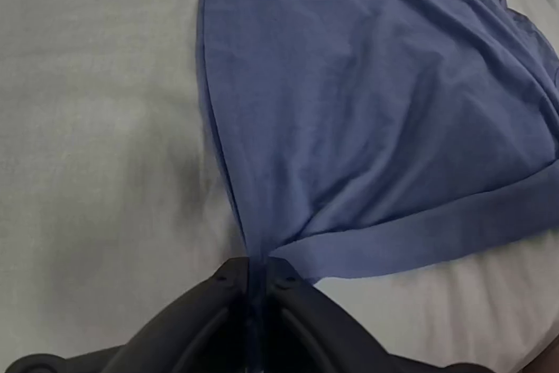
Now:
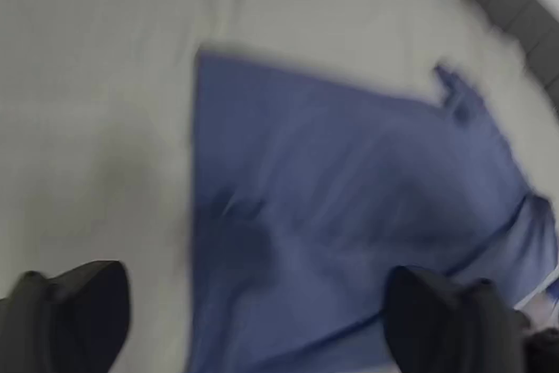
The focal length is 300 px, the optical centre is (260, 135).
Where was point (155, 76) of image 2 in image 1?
[161, 24]
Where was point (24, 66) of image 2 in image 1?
[13, 36]
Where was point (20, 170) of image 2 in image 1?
out of view
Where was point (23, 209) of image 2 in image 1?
out of view
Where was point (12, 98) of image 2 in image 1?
out of view
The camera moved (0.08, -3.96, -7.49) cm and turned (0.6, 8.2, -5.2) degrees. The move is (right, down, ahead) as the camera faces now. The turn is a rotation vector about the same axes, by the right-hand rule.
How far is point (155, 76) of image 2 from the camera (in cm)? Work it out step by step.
Match in image 1: (161, 24)
Lens distortion: too large to triangulate
Estimated depth ≈ 30.2 cm
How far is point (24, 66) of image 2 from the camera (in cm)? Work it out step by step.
Match in image 1: (13, 36)
Lens distortion: too large to triangulate
Estimated depth ≈ 25.0 cm
